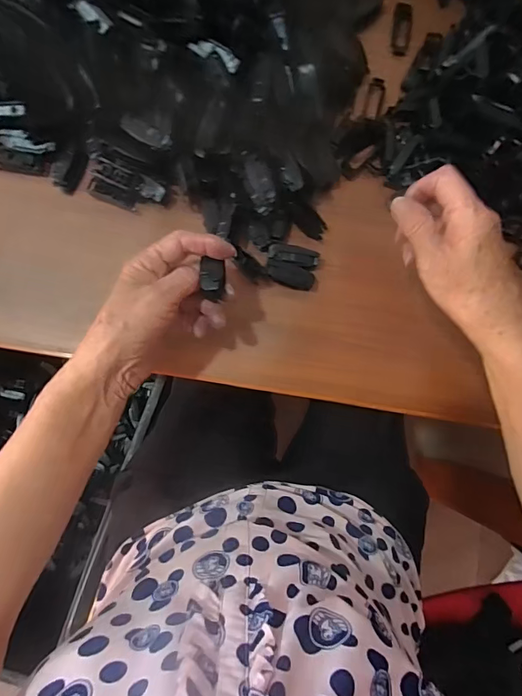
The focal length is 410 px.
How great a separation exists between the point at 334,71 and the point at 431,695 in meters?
0.52

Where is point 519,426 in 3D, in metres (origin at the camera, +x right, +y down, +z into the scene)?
(0.192, 0.058, 0.306)

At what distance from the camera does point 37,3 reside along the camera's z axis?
323 millimetres

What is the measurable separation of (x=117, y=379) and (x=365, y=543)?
0.31m

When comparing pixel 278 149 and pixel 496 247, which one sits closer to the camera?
pixel 496 247

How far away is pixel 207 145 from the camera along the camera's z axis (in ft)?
1.20

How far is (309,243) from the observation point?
40.1cm

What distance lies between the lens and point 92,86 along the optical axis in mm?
353

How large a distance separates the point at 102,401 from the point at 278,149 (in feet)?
0.87

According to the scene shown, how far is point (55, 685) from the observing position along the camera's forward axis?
246 mm

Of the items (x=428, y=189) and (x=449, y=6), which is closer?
(x=428, y=189)

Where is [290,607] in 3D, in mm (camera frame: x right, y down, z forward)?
(20, 182, 289)

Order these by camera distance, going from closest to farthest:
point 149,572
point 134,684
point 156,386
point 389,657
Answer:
point 134,684, point 389,657, point 149,572, point 156,386

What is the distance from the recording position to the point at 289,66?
0.38 metres

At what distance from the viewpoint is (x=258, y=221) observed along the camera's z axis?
15.37 inches

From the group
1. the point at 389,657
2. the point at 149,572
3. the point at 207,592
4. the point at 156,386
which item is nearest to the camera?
the point at 389,657

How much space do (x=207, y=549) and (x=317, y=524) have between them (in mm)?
120

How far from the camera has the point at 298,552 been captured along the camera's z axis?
34.8 cm

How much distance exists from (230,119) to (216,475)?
369 millimetres

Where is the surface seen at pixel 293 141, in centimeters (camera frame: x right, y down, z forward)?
(2.9, -18.9, 37.1)

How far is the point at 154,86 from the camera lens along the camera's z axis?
0.36 metres

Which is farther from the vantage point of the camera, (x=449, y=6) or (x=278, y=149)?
(x=449, y=6)

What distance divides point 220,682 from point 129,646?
73 millimetres
